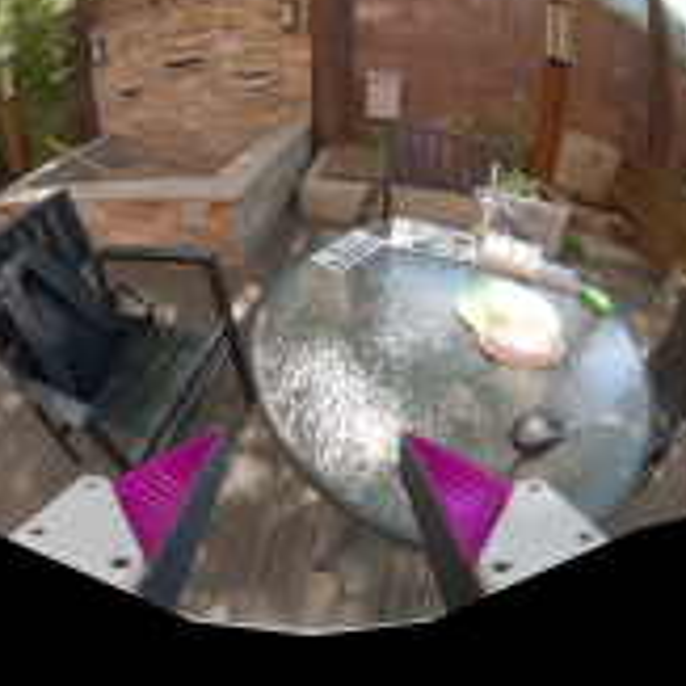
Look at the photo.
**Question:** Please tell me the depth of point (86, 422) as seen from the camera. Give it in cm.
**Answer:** 38.7cm, roughly.

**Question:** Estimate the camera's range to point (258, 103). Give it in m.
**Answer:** About 2.932m from the camera.

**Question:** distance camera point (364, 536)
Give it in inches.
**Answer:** Roughly 36.5in from the viewpoint.

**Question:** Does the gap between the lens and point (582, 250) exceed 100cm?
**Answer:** Yes

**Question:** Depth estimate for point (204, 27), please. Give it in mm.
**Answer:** About 2333mm from the camera.

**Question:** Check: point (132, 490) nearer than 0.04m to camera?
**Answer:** No

